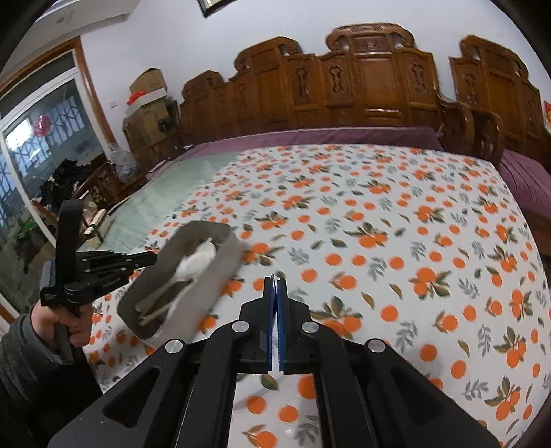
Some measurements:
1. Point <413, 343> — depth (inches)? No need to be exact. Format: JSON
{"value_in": 6}
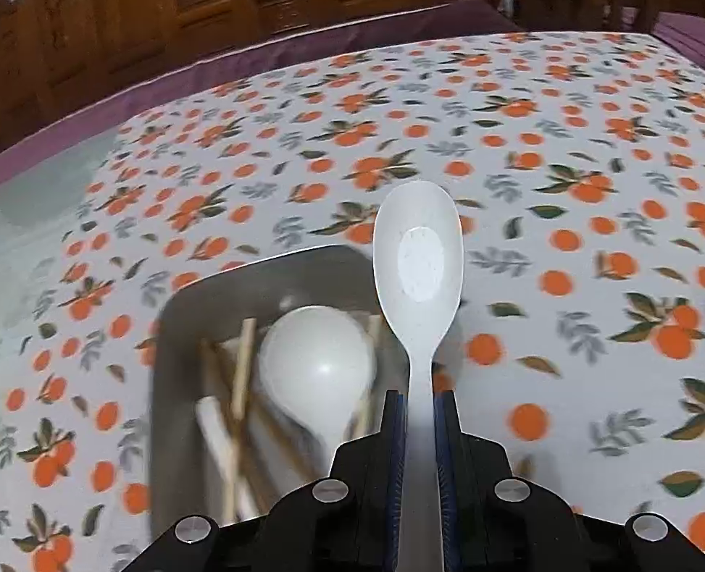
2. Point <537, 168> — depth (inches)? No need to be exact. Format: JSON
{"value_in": 13}
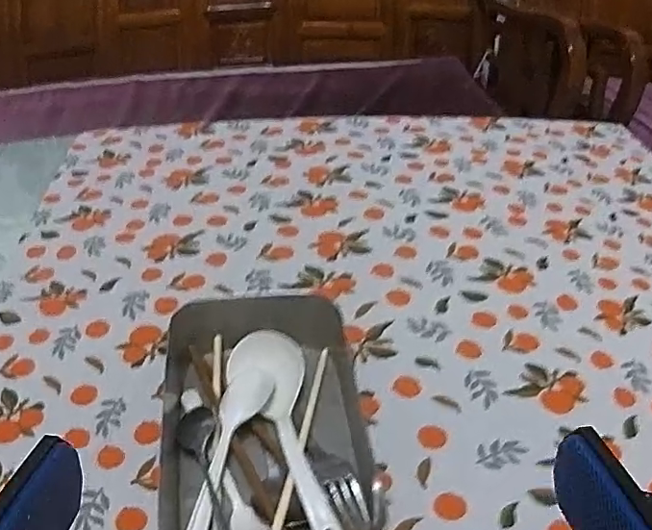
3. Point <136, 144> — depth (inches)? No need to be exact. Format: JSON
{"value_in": 30}
